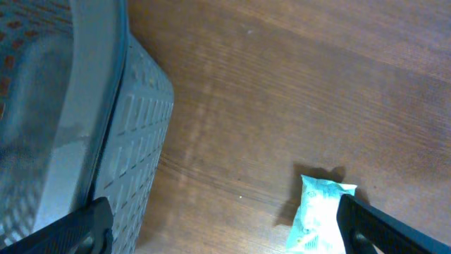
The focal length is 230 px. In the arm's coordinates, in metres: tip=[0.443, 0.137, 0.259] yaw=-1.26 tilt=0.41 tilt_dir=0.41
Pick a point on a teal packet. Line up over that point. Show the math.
Teal packet: at (315, 236)
Spot straight below the gripper: (233, 141)
Offset right in the image ≈ 0.124 m
Offset up in the image ≈ -0.134 m
Image right, in the arm's axes = (cos(yaw), sin(yaw)) = (cos(-1.26), sin(-1.26)) = (0.306, -0.952)
Image up, in the arm's axes = (-sin(yaw), cos(yaw)) = (0.952, 0.306)
Move = offset right × image right + offset up × image up = 0.124 × (0.306, -0.952) + (-0.134) × (0.952, 0.306) = (-0.090, -0.159) m
New position = tip + move = (0.443, 0.137) + (-0.090, -0.159) = (0.353, -0.022) m
Length of the move = √((-0.090)² + (-0.159)²) = 0.183 m
Lined up before moving (within 0.02 m)? 0.183 ≥ 0.02, so no
